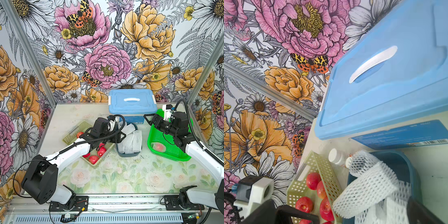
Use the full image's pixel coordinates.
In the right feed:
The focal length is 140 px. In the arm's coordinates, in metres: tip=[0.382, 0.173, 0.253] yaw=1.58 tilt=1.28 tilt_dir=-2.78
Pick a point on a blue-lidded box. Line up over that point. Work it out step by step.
Blue-lidded box: at (424, 63)
Going straight down, the gripper lands at: (394, 215)
Error right in the picture: about 0.079 m
Error up in the picture: about 0.147 m
Picture right, in the arm's axes = (cos(yaw), sin(yaw)) = (cos(1.58), sin(1.58)) = (-0.009, 1.000)
Picture up, in the arm's axes = (-sin(yaw), cos(yaw)) = (-1.000, -0.009)
Move = error right * picture right + error up * picture up = 0.079 * (-0.009, 1.000) + 0.147 * (-1.000, -0.009) = (-0.148, 0.078) m
Target = tip + move = (0.382, 0.173) + (-0.148, 0.078) = (0.234, 0.251) m
Distance to move = sqrt((-0.148)^2 + 0.078^2) = 0.167 m
Lined up before the move (within 0.02 m)? 0.167 >= 0.02, so no
